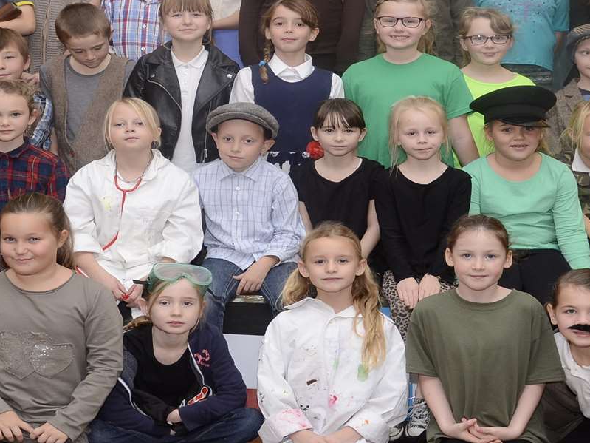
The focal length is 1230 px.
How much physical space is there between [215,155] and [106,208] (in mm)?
725

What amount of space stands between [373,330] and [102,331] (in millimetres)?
822

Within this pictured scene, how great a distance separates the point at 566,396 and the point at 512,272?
63 cm

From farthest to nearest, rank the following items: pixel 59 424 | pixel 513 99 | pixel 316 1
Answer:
pixel 316 1 > pixel 513 99 > pixel 59 424

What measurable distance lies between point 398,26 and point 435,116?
0.62 meters

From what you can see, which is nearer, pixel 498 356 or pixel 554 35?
pixel 498 356

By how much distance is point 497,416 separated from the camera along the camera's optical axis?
3.74 meters

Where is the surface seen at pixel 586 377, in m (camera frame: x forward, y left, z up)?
(3.75, -0.89, -0.47)

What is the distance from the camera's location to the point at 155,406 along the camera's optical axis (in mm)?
3813

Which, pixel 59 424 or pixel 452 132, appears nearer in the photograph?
pixel 59 424

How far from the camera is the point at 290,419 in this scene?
3674 millimetres

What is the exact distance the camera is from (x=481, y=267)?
370 centimetres

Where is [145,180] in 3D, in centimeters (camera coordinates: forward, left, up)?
(435, 53, 15)

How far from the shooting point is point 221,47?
224 inches

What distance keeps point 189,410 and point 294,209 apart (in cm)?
99

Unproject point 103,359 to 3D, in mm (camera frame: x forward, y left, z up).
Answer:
(3726, 577, -416)

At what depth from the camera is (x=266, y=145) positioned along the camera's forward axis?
458cm

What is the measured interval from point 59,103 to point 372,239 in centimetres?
144

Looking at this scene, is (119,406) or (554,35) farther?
(554,35)

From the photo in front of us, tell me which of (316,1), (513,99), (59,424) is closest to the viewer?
(59,424)

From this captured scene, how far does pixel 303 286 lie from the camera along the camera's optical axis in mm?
3838

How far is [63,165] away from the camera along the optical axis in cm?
483

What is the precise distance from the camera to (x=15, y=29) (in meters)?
5.18
